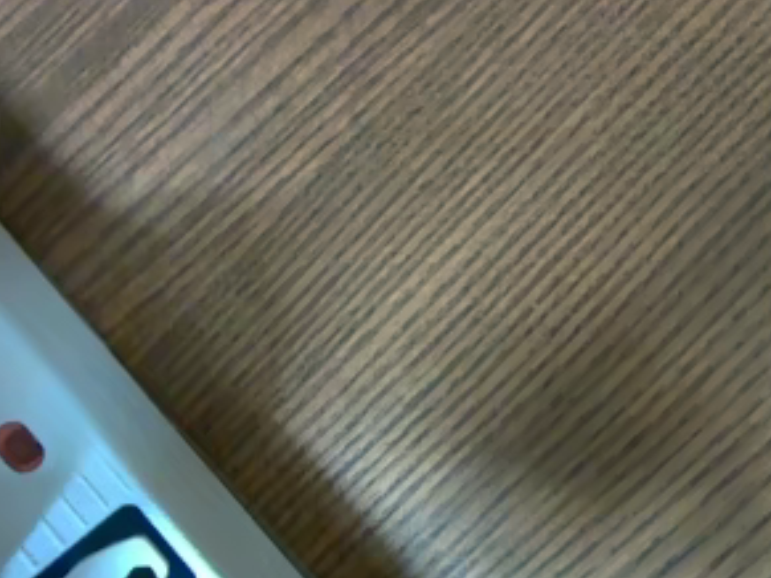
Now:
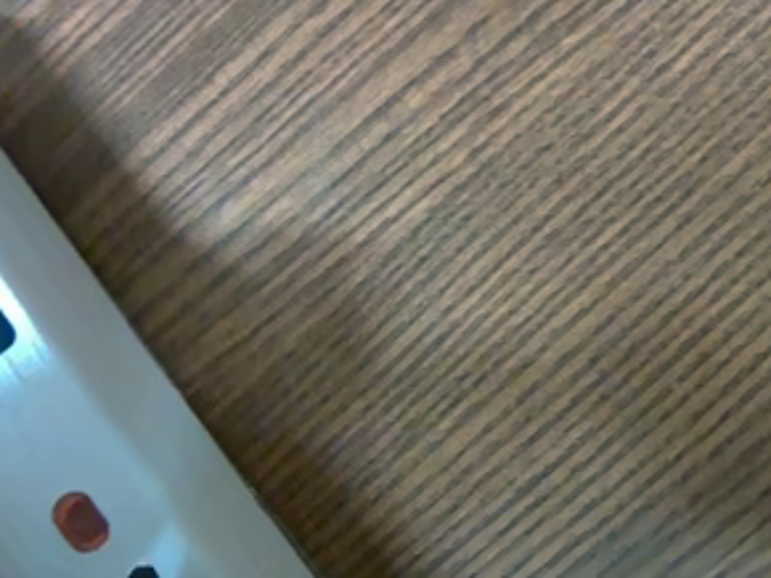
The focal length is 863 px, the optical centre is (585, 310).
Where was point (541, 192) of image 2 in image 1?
[414, 149]
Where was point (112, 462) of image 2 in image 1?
[45, 397]
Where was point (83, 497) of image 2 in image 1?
[20, 426]
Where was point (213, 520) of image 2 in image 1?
[137, 443]
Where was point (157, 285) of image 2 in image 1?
[76, 246]
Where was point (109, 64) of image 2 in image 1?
[21, 52]
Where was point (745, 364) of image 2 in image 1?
[592, 285]
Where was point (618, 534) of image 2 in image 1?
[494, 435]
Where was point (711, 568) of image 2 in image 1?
[573, 458]
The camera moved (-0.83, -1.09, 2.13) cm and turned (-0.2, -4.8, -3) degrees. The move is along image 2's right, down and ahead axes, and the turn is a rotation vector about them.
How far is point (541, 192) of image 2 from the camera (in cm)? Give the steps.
Same point in image 1: (414, 149)
Lens distortion: small
Without the rotation = (414, 149) rotated by (0.2, 4.8, 3) degrees = (497, 141)
Disparity in y = 141 - 192 = -51 px
Pixels from centre = 141 - 310 = -169 px
Depth = (focal length * move down - pixels from centre * move ahead) / disparity = (863 * (-1.09) - (-169) * 2.13) / (-51) = (-940.67 - (-359.97)) / (-51) = -580.7 / (-51) = 11.4 cm
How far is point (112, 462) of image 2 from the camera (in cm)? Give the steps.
Same point in image 1: (45, 397)
Lens distortion: small
Without the rotation = (45, 397) rotated by (0.2, 4.8, 3) degrees = (137, 365)
Disparity in y = 365 - 462 = -97 px
Pixels from centre = 365 - 310 = 55 px
Depth = (focal length * move down - pixels from centre * move ahead) / disparity = (863 * (-1.09) - 55 * 2.13) / (-97) = (-940.67 - 117.15) / (-97) = -1057.82 / (-97) = 10.9 cm
